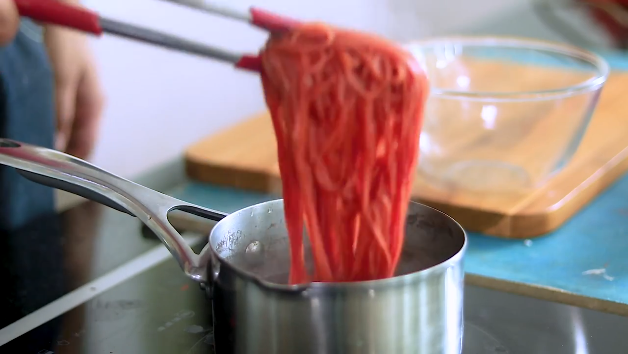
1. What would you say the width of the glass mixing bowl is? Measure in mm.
189 mm or so.
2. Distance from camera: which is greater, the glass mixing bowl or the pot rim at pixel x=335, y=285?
The glass mixing bowl is more distant.
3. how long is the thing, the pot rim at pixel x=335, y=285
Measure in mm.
Maybe 158 mm.
